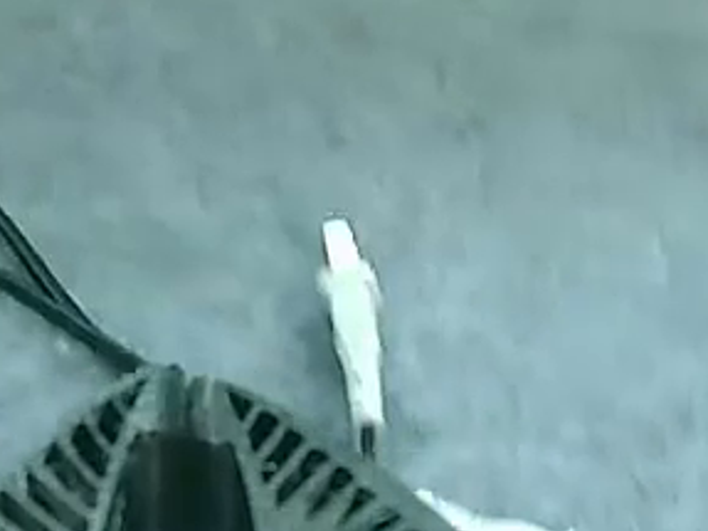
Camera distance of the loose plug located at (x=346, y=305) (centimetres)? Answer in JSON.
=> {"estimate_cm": 27.3}
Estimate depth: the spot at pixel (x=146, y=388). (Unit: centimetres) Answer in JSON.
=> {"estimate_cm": 11.8}
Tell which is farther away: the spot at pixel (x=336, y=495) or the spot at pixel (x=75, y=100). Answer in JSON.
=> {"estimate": "spot at pixel (x=75, y=100)"}
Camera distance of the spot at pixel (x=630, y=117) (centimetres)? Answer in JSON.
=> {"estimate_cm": 34.3}
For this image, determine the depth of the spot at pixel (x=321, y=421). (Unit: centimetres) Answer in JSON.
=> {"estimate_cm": 27.4}
